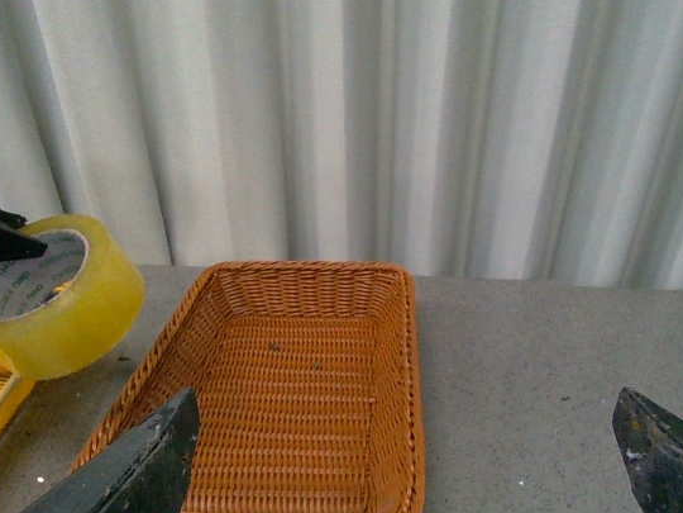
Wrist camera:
> To come at the tape located at (x=58, y=309) from its side facing the gripper, should you approach it from its right or left, in the camera's view?
[a] right [b] left
a
> Which way should the tape located at (x=58, y=309) slide to get closer to the centre of the photo, left or right?
[a] left [b] right
b
